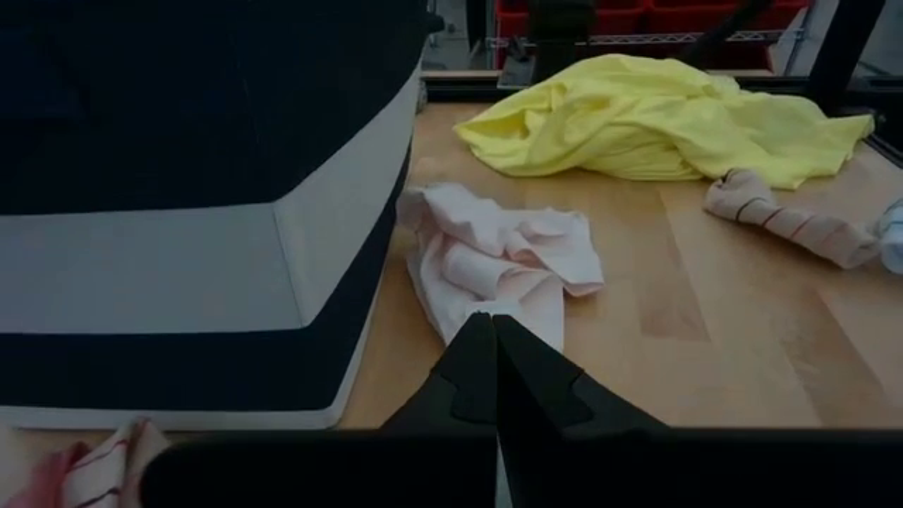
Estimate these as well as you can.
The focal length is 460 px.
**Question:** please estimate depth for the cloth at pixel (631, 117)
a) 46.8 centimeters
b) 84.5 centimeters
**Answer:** a

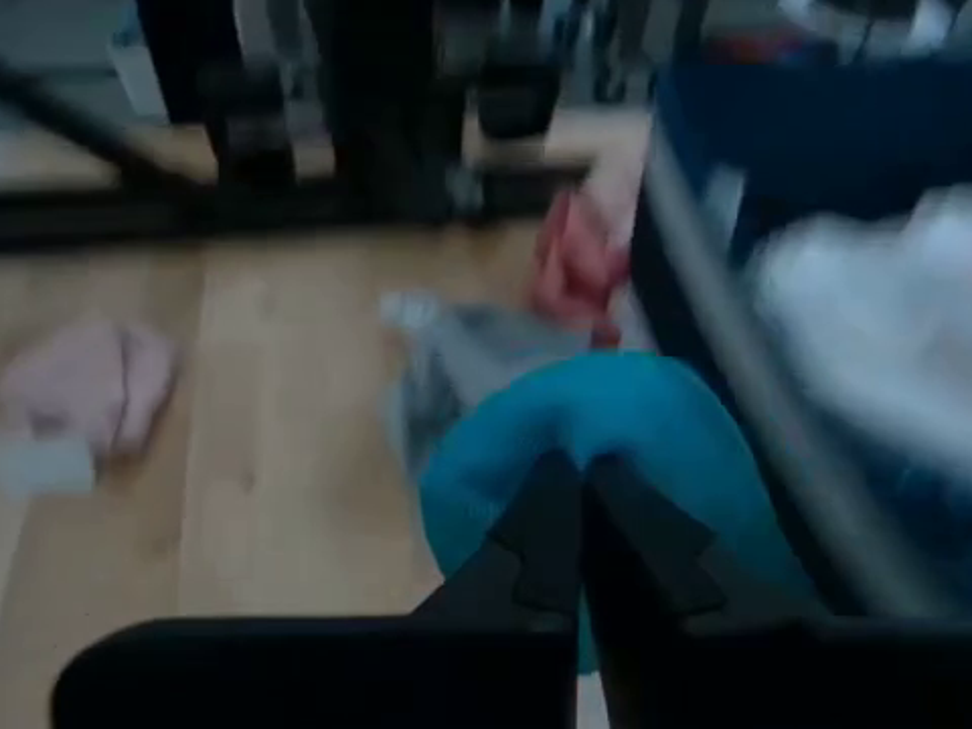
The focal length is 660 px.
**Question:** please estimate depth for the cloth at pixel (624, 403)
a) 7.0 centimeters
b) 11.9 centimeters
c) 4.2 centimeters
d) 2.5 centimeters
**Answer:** b

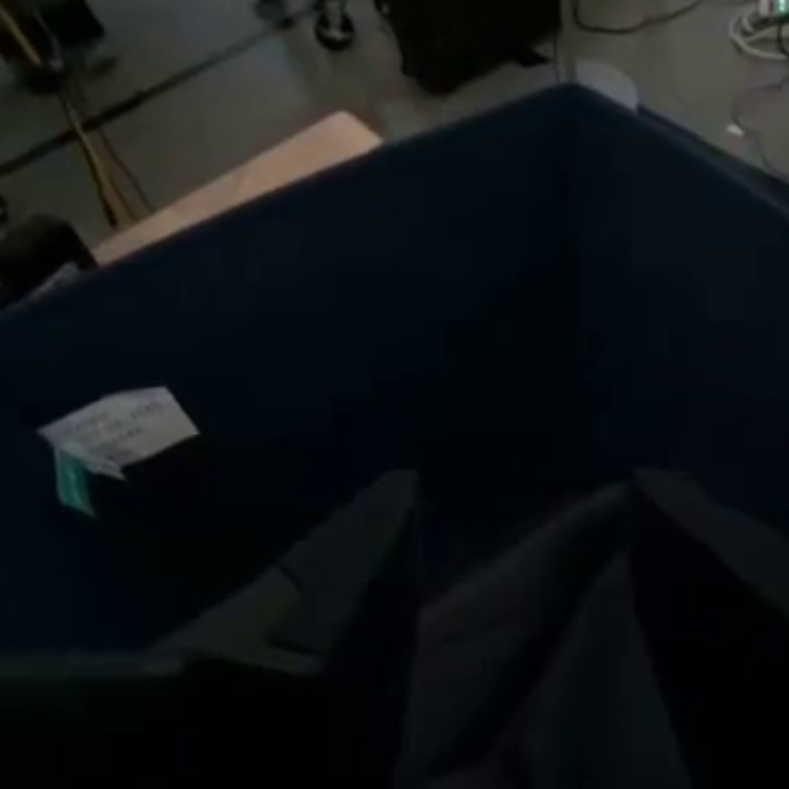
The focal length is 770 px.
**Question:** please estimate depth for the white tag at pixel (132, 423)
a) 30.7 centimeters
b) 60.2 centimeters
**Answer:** a

